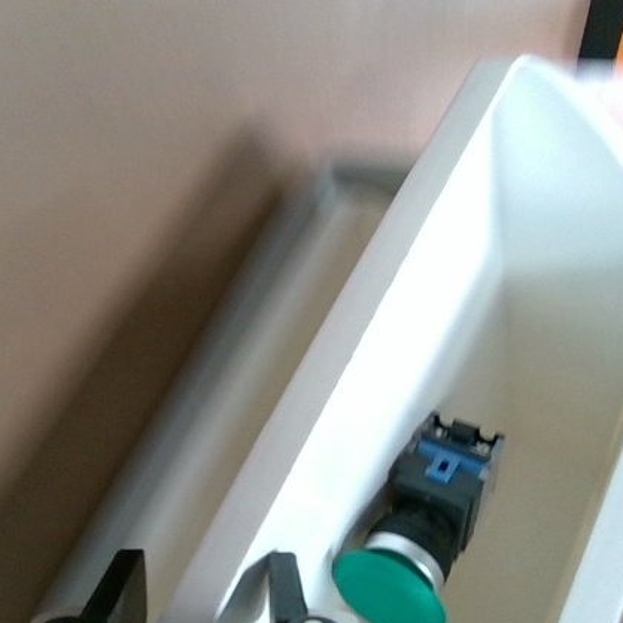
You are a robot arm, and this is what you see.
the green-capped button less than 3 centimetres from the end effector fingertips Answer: No
